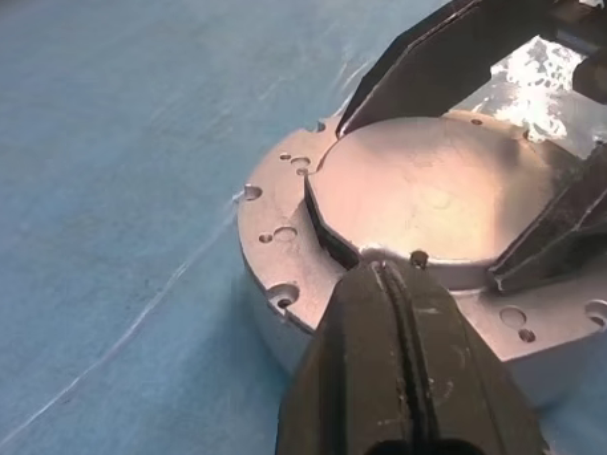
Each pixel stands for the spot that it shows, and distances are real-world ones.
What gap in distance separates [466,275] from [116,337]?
102 millimetres

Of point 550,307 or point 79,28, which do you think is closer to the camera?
point 550,307

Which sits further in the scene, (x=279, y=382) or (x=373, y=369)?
(x=279, y=382)

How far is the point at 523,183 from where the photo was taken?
0.124 m

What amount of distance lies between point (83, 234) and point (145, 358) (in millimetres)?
64

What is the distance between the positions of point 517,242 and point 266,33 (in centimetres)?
25.4

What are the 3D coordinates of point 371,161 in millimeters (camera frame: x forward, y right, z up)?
(134, 17, 17)

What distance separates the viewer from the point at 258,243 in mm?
124

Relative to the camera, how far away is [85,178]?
0.702ft

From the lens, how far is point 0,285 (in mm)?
172

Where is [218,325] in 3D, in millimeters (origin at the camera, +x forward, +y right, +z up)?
(154, -25, -29)

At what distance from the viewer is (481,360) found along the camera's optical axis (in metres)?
0.068

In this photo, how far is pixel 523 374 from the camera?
0.101 meters

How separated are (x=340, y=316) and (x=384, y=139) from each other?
74mm

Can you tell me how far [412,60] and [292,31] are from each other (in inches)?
7.82

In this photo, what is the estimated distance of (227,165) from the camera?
0.702ft

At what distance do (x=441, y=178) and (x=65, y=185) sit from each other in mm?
154

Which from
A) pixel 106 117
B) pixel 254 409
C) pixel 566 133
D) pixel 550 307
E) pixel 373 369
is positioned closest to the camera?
pixel 373 369

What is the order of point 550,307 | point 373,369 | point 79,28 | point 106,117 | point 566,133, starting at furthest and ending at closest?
point 79,28, point 106,117, point 566,133, point 550,307, point 373,369

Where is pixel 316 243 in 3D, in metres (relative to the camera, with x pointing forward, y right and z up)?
(0.124, 0.003, -0.004)

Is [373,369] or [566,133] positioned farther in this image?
[566,133]

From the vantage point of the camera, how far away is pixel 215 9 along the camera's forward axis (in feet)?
1.161

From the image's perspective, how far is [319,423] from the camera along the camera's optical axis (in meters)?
0.063
